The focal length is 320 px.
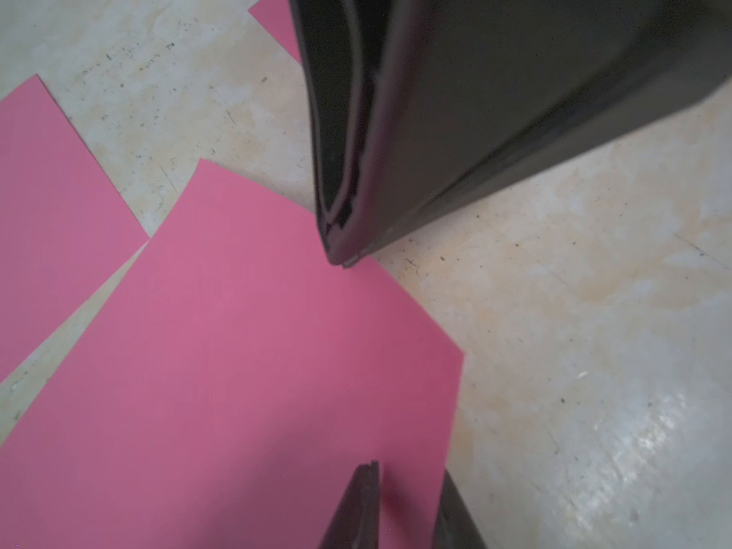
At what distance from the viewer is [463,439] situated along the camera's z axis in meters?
0.107

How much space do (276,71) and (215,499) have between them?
0.190m

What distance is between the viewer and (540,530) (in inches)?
3.72

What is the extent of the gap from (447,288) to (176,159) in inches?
6.10

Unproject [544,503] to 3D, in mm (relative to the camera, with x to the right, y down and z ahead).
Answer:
(57, 68, 96)

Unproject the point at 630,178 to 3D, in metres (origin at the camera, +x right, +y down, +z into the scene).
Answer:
(0.104, -0.035, 0.121)

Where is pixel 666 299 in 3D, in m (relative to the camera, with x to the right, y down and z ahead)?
(0.105, 0.008, 0.106)

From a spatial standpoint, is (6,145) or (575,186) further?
(6,145)

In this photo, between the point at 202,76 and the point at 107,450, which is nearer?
the point at 107,450

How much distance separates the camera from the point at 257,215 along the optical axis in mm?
153

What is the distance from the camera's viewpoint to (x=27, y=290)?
0.172m

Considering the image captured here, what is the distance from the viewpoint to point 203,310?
5.59 inches

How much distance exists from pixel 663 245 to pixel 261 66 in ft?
0.678

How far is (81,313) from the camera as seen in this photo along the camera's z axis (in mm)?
161

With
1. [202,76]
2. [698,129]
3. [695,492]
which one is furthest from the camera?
[202,76]

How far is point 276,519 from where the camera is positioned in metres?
0.110

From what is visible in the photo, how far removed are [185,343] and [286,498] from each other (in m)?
0.072

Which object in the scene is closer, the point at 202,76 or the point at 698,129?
the point at 698,129

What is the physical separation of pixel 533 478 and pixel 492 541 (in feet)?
0.074

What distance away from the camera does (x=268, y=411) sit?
0.401 feet

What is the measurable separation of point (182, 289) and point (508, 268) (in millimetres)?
139

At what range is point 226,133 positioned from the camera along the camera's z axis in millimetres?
176

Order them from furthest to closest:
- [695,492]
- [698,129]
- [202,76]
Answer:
[202,76]
[698,129]
[695,492]
